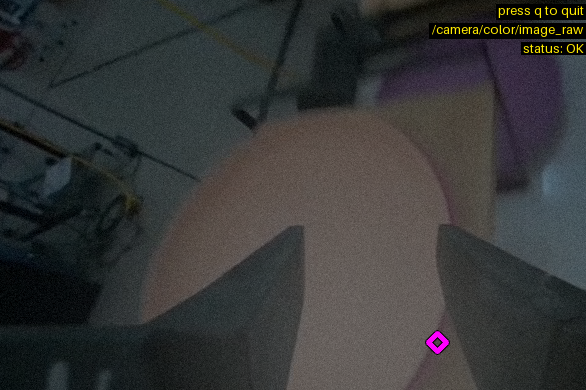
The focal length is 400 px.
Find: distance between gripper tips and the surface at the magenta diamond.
Around 3.9 inches
